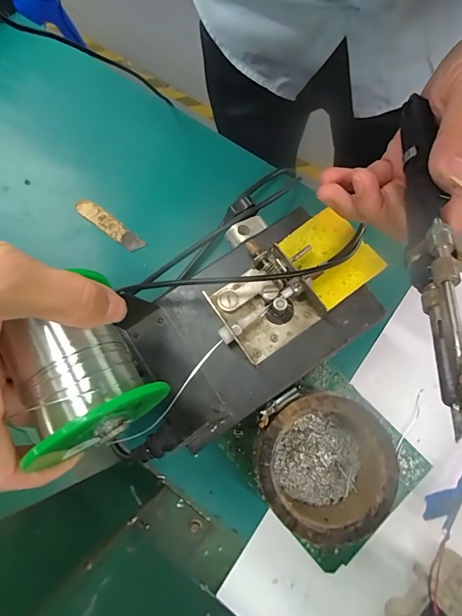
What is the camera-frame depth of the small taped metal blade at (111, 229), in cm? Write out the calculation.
Opposite edges: (78, 201), (141, 248)
True size across the view ≈ 8.1 cm
Apparent size = sqrt((141 - 78)^2 + (248 - 201)^2) = 79 px
Focal length ≈ 360 px
Distance from the camera = focal length * true size / apparent size = 360 * 8.1 / 79 = 36.9 cm
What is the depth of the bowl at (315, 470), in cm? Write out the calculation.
Opposite edges: (327, 392), (327, 547)
True size across the view ≈ 12.0 cm
Apparent size = 547 - 392 = 155 px
Distance from the camera = focal length * true size / apparent size = 360 * 12.0 / 155 = 27.9 cm
